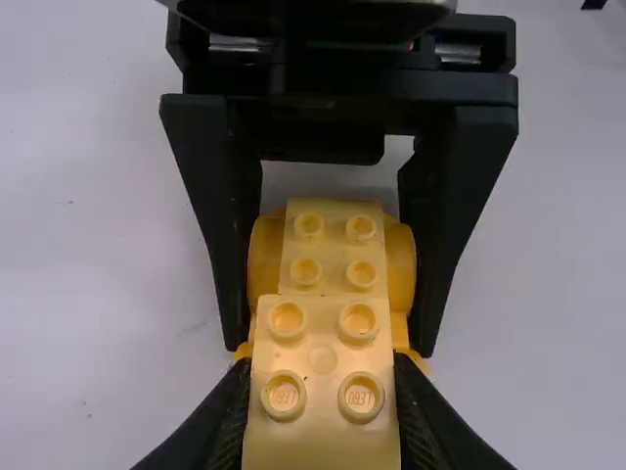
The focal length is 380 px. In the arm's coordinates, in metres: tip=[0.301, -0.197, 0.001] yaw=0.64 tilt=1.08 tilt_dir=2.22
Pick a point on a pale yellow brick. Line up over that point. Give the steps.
Pale yellow brick: pixel (323, 431)
Spot straight below the gripper: (323, 377)
Offset right in the image ≈ 0.001 m
Offset up in the image ≈ -0.014 m
Image right, in the arm's axes = (cos(yaw), sin(yaw)) = (cos(0.64), sin(0.64)) = (0.802, 0.597)
Image up, in the arm's axes = (-sin(yaw), cos(yaw)) = (-0.597, 0.802)
Move = offset right × image right + offset up × image up = 0.001 × (0.802, 0.597) + (-0.014) × (-0.597, 0.802) = (0.009, -0.011) m
New position = tip + move = (0.301, -0.197) + (0.009, -0.011) = (0.310, -0.208) m
Distance to move = √(0.009² + (-0.011)²) = 0.014 m
Lined up already (within 0.02 m)? 0.014 < 0.02, so yes
